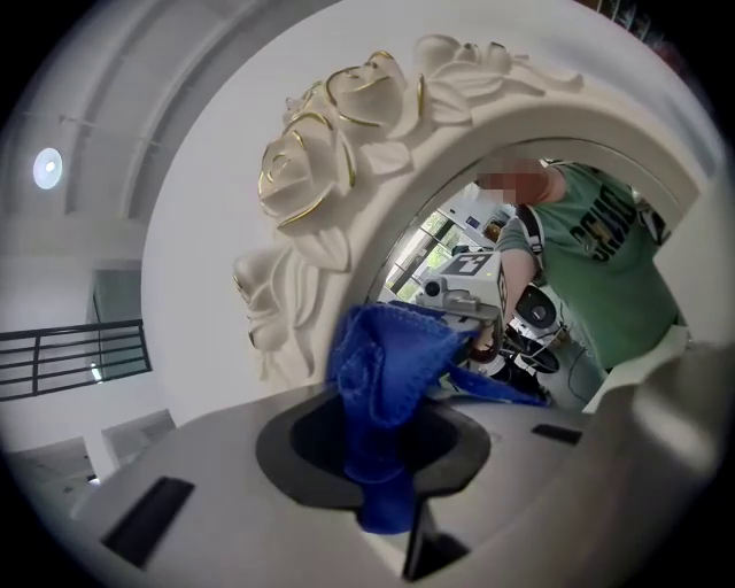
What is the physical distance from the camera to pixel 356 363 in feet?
0.292

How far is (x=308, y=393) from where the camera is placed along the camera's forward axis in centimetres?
8.1

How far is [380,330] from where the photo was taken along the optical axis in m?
0.096

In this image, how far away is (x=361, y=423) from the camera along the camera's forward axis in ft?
0.264

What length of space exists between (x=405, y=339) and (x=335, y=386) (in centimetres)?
4.5

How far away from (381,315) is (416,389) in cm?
4.3

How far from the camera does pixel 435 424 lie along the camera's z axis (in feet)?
0.209

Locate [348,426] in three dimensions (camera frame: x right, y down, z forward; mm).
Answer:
(-11, 75, 83)

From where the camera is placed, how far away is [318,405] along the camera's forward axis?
0.069 meters

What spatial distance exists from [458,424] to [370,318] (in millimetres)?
67

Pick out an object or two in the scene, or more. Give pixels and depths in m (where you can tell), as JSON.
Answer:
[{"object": "carved roses", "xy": [334, 138]}, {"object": "cloth", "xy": [385, 373], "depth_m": 0.086}]

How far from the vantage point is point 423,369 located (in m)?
0.079

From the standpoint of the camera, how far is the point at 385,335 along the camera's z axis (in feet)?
0.309

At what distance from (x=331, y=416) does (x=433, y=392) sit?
2.10 inches

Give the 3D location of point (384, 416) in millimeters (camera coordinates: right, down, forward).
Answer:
(9, 64, 79)
